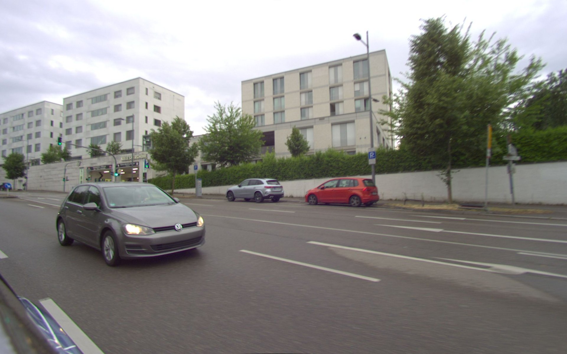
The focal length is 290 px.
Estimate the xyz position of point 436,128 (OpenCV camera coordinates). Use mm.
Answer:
(7003, -2048, 13143)

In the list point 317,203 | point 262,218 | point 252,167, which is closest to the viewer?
point 262,218

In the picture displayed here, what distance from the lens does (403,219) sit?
10.7 meters

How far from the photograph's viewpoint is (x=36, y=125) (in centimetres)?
7535

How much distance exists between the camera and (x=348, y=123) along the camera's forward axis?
119 ft

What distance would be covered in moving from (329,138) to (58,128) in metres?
75.2

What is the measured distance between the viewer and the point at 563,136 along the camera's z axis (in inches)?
613

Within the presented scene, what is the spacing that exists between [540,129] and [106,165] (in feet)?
200

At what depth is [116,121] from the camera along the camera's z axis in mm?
61990

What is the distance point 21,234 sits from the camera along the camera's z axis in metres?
8.31

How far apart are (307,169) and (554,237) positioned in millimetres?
19037

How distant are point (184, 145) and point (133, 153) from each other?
3496cm

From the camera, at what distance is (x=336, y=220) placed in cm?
1042

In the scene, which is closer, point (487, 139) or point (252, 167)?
point (487, 139)

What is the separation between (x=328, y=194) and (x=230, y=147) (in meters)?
20.9

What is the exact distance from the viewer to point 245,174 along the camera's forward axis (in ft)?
100

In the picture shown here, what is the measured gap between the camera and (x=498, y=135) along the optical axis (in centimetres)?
1699

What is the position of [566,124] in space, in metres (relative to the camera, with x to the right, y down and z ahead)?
(16.30, -2.84, 16.72)

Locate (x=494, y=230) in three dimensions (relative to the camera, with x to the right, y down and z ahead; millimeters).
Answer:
(5727, 1418, 7842)

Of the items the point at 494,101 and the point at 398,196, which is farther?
the point at 398,196

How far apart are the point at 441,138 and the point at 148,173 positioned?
4676 centimetres

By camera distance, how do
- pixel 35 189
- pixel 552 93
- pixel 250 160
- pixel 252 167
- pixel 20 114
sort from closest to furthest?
pixel 552 93
pixel 252 167
pixel 250 160
pixel 35 189
pixel 20 114

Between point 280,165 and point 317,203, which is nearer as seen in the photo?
point 317,203
